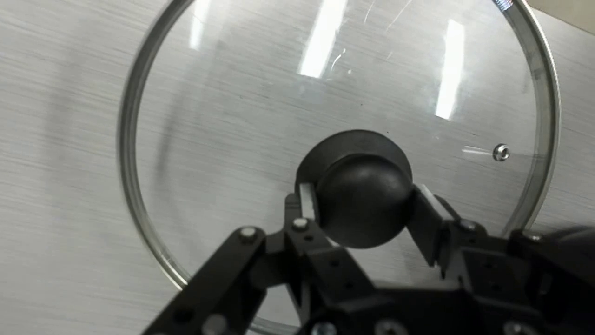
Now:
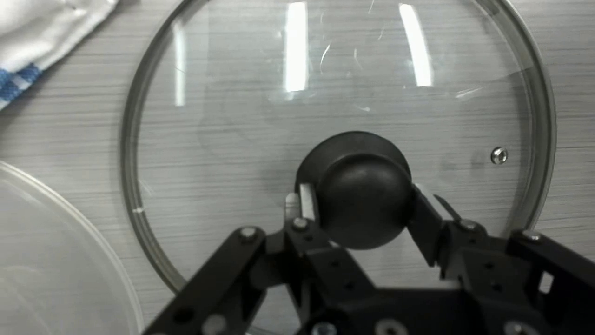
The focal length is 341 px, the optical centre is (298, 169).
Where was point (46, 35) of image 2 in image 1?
out of view
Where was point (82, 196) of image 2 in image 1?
out of view
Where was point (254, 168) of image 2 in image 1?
[44, 196]
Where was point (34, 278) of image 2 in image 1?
out of view
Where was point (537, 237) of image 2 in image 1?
on the gripper
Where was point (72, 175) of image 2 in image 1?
out of view
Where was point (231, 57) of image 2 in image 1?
[43, 118]
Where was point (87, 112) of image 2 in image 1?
out of view
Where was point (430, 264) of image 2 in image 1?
on the gripper
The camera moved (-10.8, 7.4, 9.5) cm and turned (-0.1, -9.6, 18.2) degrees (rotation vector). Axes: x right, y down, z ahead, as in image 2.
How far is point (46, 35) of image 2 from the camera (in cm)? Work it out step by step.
In image 1: out of view, so can't triangulate
Depth ≈ 16.5 cm
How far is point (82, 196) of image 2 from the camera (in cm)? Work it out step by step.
In image 1: out of view, so can't triangulate
Depth ≈ 19.2 cm
